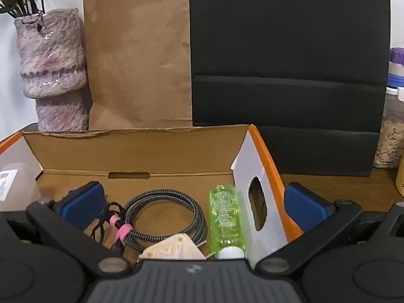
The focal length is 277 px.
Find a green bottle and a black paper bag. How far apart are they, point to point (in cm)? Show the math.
Green bottle: at (226, 218), depth ≈ 24.0 cm
Black paper bag: at (287, 44), depth ≈ 30.8 cm
Gap in the image plane ≈ 19.8 cm
Depth gap = 30.8 - 24.0 = 6.8 cm
Straight-line distance = √(gap in the image plane² + depth gap²) = √(19.8² + 6.8²) = 20.9 cm
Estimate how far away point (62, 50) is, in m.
0.42
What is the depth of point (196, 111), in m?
0.37
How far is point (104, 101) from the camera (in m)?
0.47
